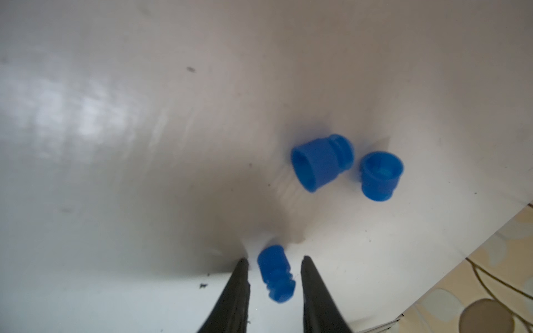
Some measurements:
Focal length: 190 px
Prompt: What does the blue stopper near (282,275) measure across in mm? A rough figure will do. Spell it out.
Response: fourteen millimetres

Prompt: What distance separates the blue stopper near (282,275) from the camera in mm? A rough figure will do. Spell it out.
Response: eighty-five millimetres

